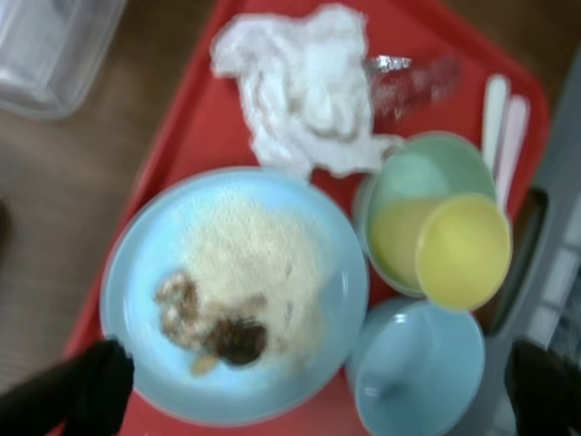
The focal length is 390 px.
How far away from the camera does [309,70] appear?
0.270 m

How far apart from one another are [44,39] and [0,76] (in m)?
0.033

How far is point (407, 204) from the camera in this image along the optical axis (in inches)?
10.57

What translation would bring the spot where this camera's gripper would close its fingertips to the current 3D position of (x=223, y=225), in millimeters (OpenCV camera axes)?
(-53, -28, 184)

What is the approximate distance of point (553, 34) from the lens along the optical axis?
351 millimetres

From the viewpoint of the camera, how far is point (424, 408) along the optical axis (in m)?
0.331

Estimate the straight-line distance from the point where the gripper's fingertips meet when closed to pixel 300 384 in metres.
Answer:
0.231

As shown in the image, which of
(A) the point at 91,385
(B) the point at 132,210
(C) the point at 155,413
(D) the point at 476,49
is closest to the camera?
(A) the point at 91,385

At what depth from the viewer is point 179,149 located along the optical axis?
272 millimetres

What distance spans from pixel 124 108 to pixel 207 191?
0.246 feet

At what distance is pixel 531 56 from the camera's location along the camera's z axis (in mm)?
347

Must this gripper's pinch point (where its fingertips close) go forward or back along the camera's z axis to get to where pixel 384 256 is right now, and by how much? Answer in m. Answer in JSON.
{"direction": "forward", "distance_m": 0.178}

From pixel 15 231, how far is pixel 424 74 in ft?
1.030

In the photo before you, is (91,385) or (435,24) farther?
(435,24)

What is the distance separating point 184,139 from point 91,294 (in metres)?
0.117

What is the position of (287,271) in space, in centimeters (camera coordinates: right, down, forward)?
(-0.2, 4.0, 29.3)

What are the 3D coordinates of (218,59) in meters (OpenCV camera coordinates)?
(-0.048, -0.106, 0.267)

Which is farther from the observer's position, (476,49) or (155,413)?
(476,49)

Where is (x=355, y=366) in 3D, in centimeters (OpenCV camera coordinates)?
(5.1, 11.6, 30.4)

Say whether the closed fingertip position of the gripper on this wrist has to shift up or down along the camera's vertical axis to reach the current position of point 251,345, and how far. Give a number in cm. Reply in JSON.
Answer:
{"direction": "down", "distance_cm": 5.7}

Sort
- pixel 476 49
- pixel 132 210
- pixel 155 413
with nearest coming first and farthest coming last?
1. pixel 132 210
2. pixel 155 413
3. pixel 476 49

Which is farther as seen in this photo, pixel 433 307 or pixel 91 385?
pixel 433 307

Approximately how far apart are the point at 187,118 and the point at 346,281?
0.547 ft

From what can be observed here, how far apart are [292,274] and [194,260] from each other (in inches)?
2.80

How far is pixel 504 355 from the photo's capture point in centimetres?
33.5

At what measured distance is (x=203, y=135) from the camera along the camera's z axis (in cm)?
27.5

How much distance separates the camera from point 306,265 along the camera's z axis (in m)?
0.300
